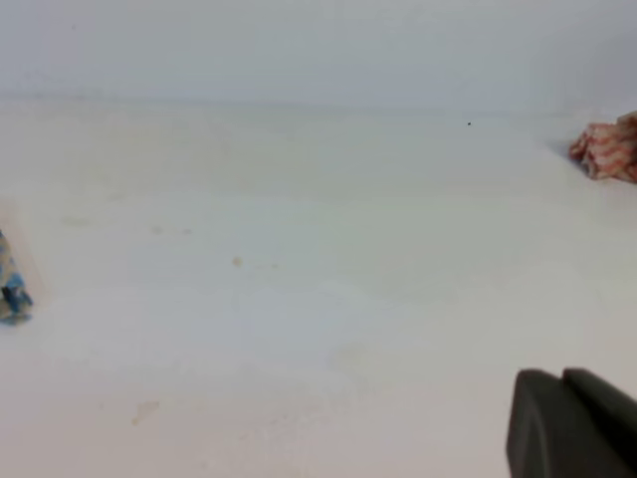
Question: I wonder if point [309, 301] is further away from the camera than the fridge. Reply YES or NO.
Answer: not in this picture

Question: Locate the crumpled reddish striped cloth with one point.
Answer: [607, 149]

Question: Point [15, 216] and point [187, 292]: distance? Roughly is fine.
Answer: around 14cm

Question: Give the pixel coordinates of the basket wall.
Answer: basket wall not visible

